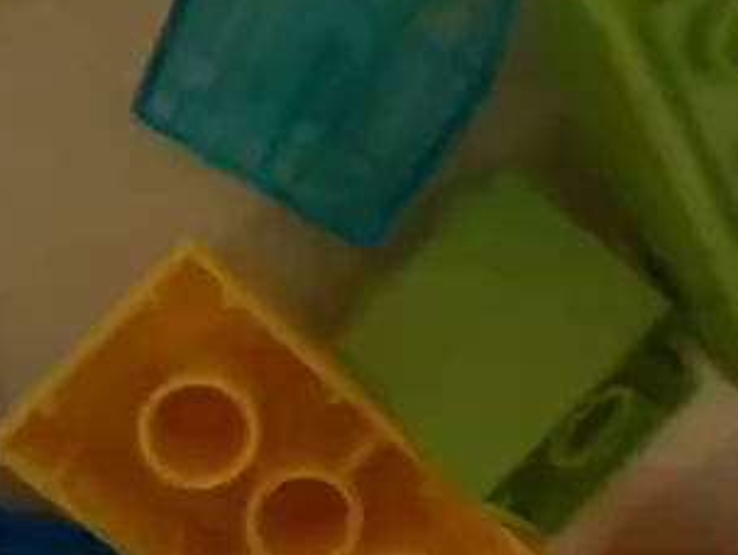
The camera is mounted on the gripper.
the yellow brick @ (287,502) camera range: 12.0 centimeters.
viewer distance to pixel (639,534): 14.4 centimeters.
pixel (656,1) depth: 11.1 centimeters.
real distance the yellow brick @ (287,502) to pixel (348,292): 3.1 centimeters.
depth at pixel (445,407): 11.4 centimeters.
